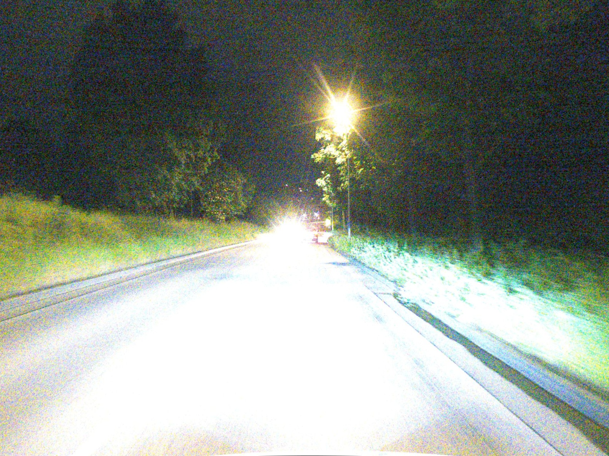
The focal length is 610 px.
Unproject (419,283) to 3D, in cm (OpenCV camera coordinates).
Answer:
(212, 97, 1133)

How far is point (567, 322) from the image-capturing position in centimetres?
634

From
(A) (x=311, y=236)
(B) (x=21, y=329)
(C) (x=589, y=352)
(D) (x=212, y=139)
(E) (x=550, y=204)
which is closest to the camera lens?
(C) (x=589, y=352)

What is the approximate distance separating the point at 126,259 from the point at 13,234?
11.5 ft

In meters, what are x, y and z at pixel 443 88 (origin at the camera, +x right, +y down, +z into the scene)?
(4.09, -3.90, 17.96)

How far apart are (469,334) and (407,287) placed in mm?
3334

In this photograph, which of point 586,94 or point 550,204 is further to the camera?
point 550,204

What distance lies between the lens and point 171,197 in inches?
1360

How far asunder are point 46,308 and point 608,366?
378 inches

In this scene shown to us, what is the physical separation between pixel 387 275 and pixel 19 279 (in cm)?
931

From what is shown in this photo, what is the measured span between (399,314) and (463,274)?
132 cm

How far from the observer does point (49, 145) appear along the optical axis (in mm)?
67016

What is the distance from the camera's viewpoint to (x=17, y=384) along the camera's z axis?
5942 millimetres

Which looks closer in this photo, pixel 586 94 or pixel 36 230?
pixel 586 94

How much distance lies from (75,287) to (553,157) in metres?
17.6

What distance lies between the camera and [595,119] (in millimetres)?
18108

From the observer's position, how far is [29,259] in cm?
1290

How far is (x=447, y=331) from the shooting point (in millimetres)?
9222

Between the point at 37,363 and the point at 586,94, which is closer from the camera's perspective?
the point at 37,363

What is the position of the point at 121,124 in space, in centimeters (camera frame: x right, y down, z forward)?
(-916, -494, 3077)

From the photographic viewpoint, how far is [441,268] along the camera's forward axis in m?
12.3

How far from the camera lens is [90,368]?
6.59m

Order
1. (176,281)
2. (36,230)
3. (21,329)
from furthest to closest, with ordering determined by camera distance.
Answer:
(36,230) > (176,281) > (21,329)
